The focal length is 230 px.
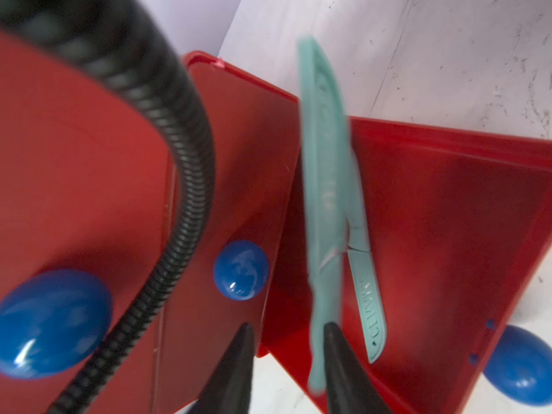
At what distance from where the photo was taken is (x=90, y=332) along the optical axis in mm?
72

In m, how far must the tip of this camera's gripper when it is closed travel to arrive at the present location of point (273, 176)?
0.071

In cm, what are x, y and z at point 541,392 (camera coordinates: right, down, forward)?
(12.2, 8.0, 9.9)

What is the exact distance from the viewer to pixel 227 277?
0.361ft

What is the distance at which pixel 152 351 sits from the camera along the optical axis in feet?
0.350

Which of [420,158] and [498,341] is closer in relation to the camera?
[498,341]

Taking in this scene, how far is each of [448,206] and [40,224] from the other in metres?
0.192

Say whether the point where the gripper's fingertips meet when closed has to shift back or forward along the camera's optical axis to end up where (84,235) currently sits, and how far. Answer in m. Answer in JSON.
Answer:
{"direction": "back", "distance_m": 0.018}

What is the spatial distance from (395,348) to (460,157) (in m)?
0.138

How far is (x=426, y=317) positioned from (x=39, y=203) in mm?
207

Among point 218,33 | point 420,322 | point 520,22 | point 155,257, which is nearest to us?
point 155,257

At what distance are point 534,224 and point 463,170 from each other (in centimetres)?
4.2

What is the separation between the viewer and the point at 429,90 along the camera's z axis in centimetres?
15.3

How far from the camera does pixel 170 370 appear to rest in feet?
0.385

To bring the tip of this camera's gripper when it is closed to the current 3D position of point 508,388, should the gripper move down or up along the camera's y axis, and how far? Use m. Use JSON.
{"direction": "down", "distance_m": 0.034}

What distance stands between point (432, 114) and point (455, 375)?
16.5 centimetres

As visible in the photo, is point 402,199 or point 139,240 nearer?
point 139,240

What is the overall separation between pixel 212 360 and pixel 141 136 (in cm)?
11.6

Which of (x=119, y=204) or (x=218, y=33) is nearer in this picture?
(x=119, y=204)

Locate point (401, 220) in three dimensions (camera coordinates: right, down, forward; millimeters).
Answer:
(94, 9, 167)

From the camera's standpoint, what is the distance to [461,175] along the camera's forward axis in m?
0.136

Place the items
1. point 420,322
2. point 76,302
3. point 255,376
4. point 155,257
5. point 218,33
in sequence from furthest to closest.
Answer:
1. point 218,33
2. point 255,376
3. point 420,322
4. point 155,257
5. point 76,302

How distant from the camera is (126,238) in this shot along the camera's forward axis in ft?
0.282

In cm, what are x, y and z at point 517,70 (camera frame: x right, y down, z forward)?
(13.6, -7.2, 12.0)

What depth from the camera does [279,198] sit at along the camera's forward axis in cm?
13.2

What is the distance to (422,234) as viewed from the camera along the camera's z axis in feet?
0.512

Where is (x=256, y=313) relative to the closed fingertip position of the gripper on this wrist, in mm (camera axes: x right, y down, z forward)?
(-19, 14, 53)
